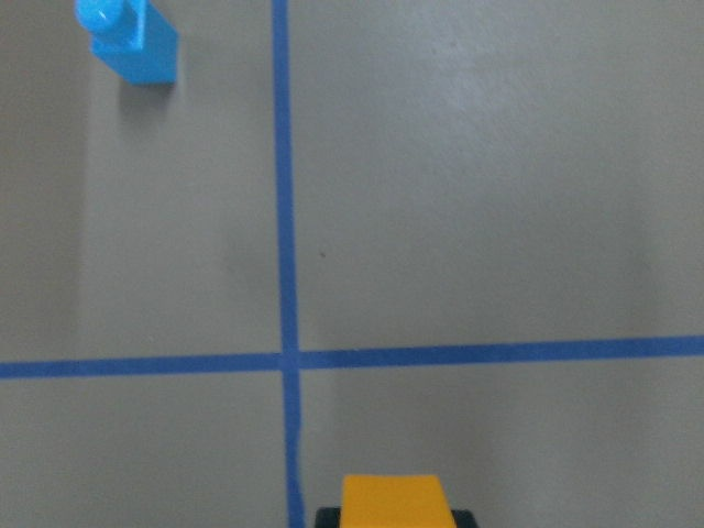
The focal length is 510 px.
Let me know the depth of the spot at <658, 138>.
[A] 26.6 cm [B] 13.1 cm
[A]
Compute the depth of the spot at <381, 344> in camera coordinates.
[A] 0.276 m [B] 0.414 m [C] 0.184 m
[A]
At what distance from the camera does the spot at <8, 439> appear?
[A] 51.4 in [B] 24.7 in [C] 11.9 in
[C]
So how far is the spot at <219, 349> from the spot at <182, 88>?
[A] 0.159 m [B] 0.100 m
[A]
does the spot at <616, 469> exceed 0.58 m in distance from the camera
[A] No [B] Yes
[A]
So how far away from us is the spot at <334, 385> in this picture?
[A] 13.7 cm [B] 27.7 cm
[B]
